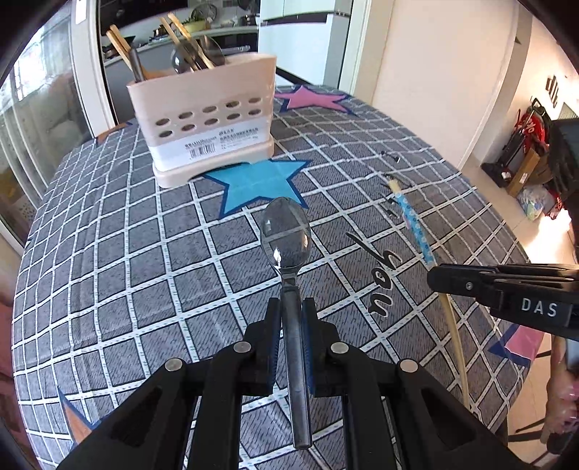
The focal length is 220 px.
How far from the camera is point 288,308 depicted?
4.56 inches

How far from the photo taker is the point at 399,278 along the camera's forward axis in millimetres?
179

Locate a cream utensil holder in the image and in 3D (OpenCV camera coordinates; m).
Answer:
[206,119], at (-0.086, -0.129, 0.187)

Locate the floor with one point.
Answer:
(495, 197)

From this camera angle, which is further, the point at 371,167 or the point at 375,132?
the point at 375,132

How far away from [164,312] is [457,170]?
46.3 centimetres

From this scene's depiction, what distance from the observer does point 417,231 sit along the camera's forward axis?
16.2 centimetres

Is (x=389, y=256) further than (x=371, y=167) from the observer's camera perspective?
No

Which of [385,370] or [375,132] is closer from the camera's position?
[385,370]

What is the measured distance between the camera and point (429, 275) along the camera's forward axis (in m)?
0.141

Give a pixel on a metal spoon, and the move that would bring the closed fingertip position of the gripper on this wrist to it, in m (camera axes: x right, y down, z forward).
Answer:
(286, 231), offset (-0.003, -0.044, 0.002)

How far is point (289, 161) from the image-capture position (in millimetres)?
264

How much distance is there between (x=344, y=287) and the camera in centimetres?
17.2

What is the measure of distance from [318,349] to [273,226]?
0.257ft

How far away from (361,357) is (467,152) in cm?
130.3

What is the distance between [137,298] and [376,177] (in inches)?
11.30

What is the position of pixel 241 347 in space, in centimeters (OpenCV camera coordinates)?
(-1.9, 3.8, 7.8)

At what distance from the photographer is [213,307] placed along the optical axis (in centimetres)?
15.4

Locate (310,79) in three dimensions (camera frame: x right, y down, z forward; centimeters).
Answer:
(6.3, -57.5, 60.4)

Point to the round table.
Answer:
[109,253]

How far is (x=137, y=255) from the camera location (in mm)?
173
